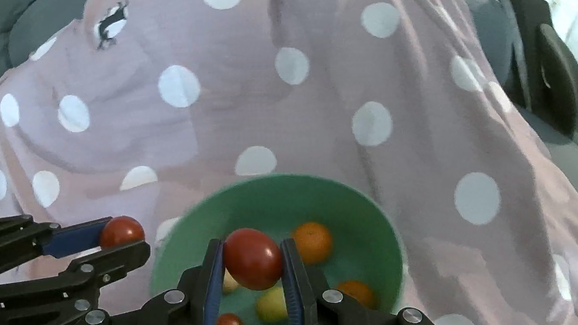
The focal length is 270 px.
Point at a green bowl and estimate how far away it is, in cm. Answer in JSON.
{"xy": [272, 204], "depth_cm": 28.8}
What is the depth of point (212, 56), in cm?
39.4
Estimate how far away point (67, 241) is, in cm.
13.5
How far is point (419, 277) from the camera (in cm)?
23.8
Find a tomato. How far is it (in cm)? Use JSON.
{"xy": [253, 258], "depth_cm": 10.6}
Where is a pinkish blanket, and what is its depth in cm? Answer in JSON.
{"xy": [332, 59], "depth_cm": 40.3}
